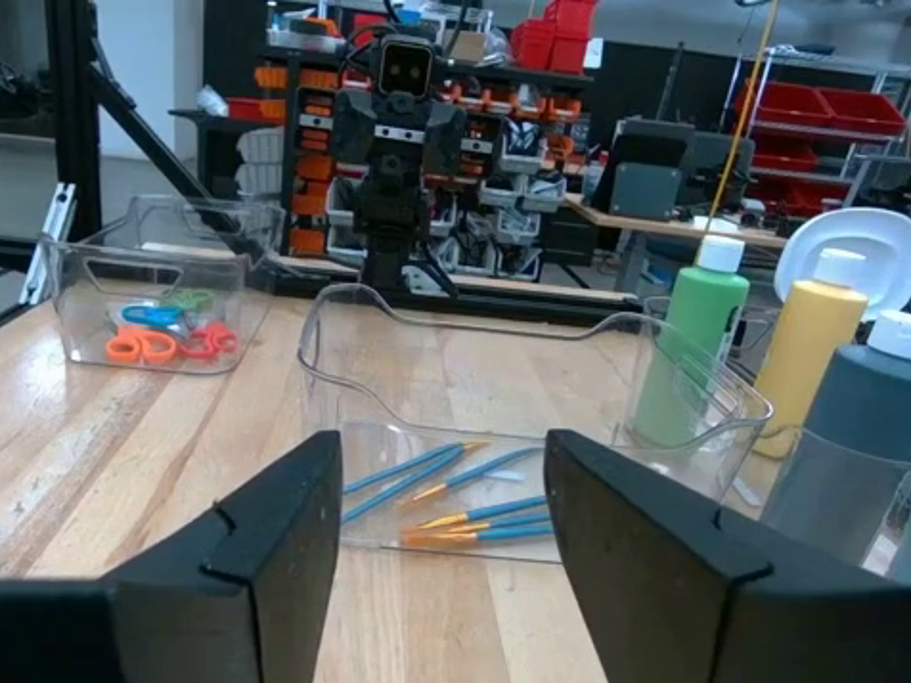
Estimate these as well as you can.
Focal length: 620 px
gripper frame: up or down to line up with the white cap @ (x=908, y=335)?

Go down.

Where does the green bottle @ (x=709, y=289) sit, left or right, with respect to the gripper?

Confirmed: right.

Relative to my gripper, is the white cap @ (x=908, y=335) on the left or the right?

For the white cap @ (x=908, y=335), it's right.

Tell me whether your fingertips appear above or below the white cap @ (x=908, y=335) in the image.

The fingertips appear below the white cap @ (x=908, y=335) in the image.

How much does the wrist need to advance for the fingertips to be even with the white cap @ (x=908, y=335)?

Approximately 18.5 cm.

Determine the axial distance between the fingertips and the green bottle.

33.4 cm forward.

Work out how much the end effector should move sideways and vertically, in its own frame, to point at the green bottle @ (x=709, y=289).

You'd move 22.5 cm right and 6.1 cm down.

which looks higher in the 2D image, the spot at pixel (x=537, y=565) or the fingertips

In the 2D image, the fingertips appear higher than the spot at pixel (x=537, y=565).

